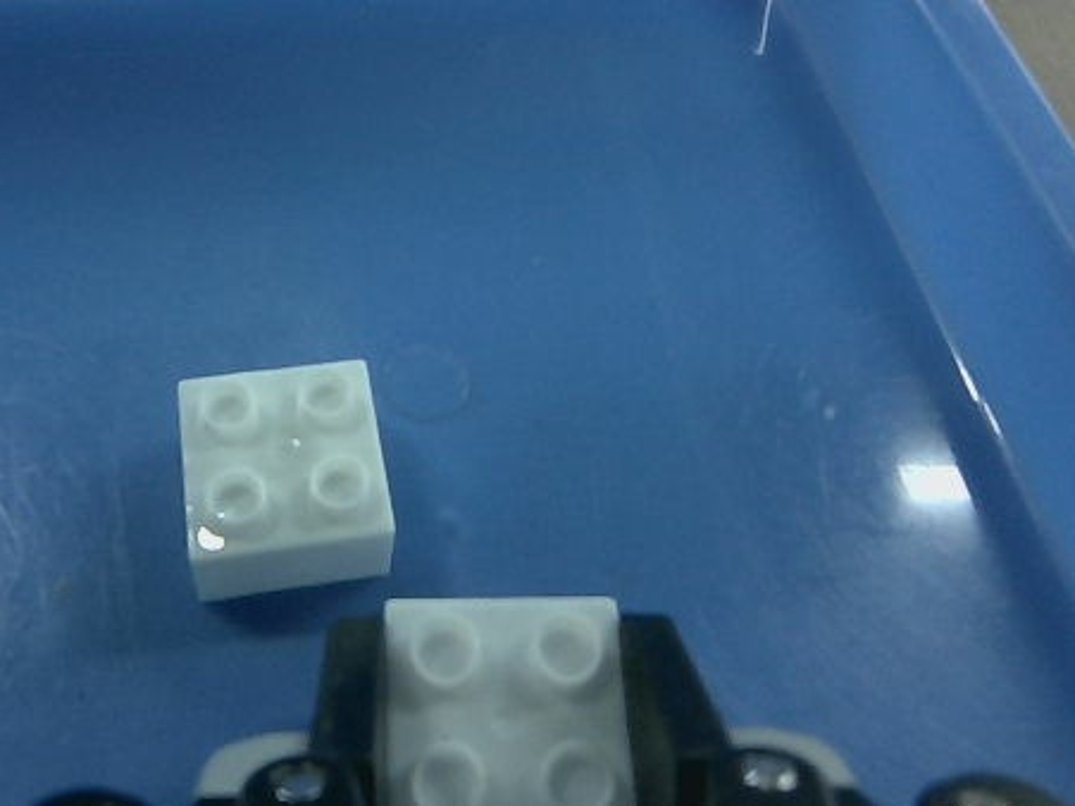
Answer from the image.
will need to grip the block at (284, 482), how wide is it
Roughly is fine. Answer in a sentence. The true width of the block at (284, 482) is 3 centimeters.
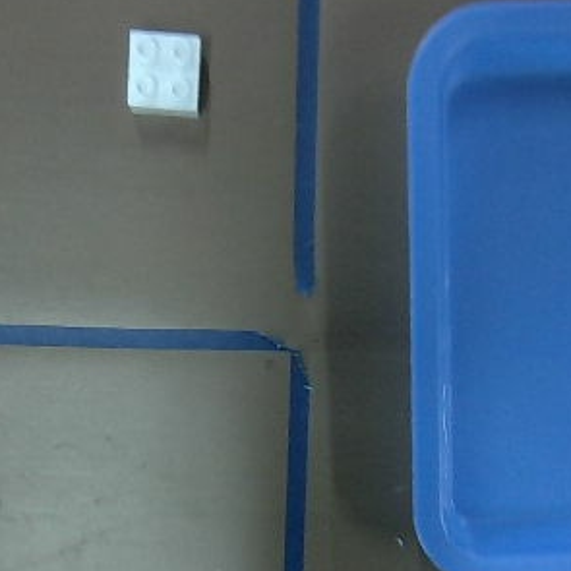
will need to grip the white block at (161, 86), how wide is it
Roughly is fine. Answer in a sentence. The true width of the white block at (161, 86) is 3 centimeters.
